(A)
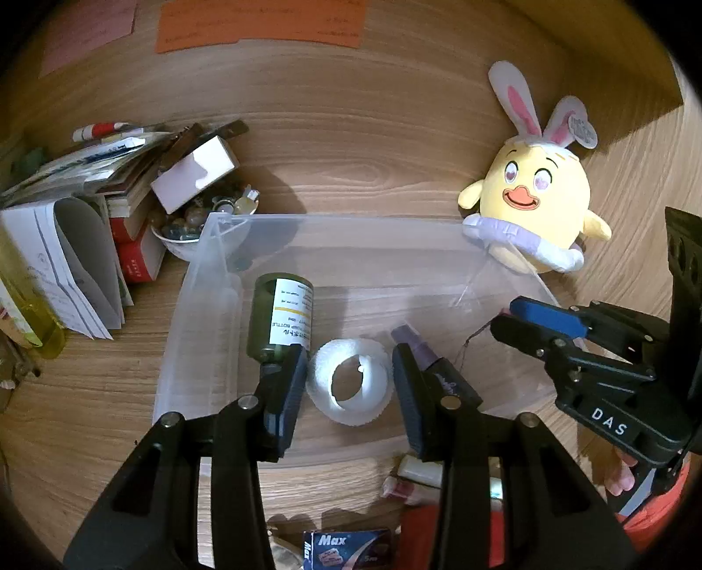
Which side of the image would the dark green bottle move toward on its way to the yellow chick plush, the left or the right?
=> Right
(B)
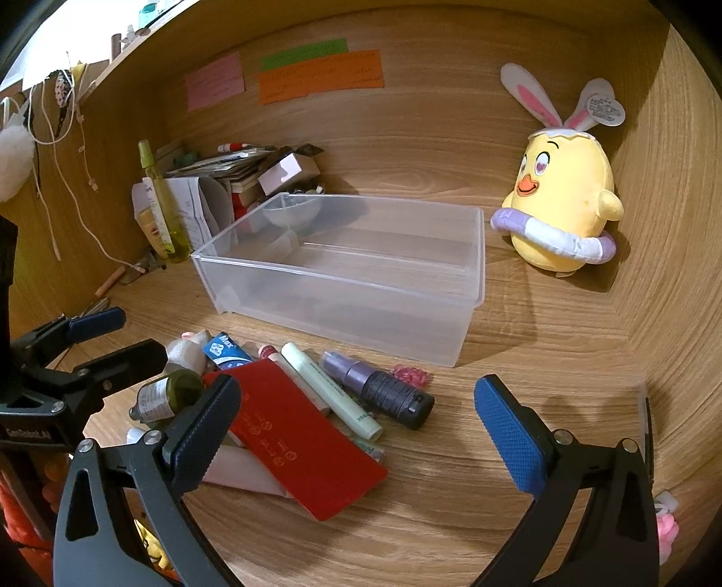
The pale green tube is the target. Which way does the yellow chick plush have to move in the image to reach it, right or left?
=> Left
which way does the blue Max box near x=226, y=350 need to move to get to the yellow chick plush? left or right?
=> Right
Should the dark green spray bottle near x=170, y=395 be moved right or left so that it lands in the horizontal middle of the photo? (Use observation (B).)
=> Right
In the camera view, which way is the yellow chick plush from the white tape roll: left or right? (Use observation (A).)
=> Right
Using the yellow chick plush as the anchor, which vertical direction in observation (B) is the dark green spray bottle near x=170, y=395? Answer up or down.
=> Down
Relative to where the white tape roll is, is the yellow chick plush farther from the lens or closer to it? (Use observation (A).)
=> Farther
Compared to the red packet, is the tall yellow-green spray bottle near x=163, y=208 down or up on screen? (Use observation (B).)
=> Up
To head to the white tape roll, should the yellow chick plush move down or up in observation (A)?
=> Down
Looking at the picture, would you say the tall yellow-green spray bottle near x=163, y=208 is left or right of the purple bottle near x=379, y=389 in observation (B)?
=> Left
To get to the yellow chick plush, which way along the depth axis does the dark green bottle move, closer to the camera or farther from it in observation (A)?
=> Farther
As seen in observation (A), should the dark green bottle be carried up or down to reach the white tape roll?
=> Down
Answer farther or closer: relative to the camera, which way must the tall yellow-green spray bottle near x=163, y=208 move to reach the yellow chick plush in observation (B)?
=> Closer
